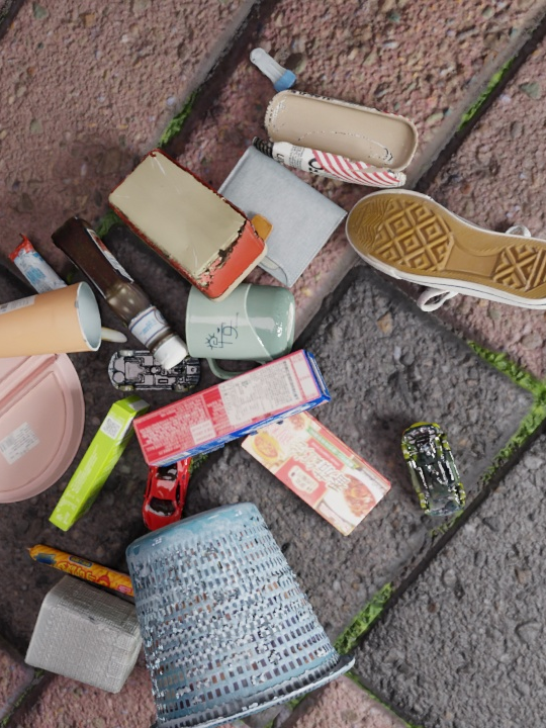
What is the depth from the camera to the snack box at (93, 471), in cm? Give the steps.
Edges: (137, 395), (61, 530)
True size across the line of sight ≈ 17.6 cm
Size in the image = √((137 − 61)² + (530 − 395)²) = 155 px
Focal length ≈ 930 px
Depth = focal length × true size ÷ size in the image = 930 × 17.6 ÷ 155 = 105.6 cm
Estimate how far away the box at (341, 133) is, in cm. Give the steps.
Edges: (264, 121), (413, 158)
True size across the line of sight ≈ 16.0 cm
Size in the image = √((413 − 264)² + (158 − 121)²) = 154 px
Depth = focal length × true size ÷ size in the image = 930 × 16.0 ÷ 154 = 96.6 cm
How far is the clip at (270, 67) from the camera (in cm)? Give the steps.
Edges: (253, 49), (291, 87)
True size across the line of sight ≈ 5.9 cm
Size in the image = √((291 − 253)² + (87 − 49)²) = 54 px
Depth = focal length × true size ÷ size in the image = 930 × 5.9 ÷ 54 = 101.6 cm
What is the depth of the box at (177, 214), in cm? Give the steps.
Edges: (132, 171), (247, 276)
True size across the line of sight ≈ 16.3 cm
Size in the image = √((247 − 132)² + (276 − 171)²) = 156 px
Depth = focal length × true size ÷ size in the image = 930 × 16.3 ÷ 156 = 97.2 cm
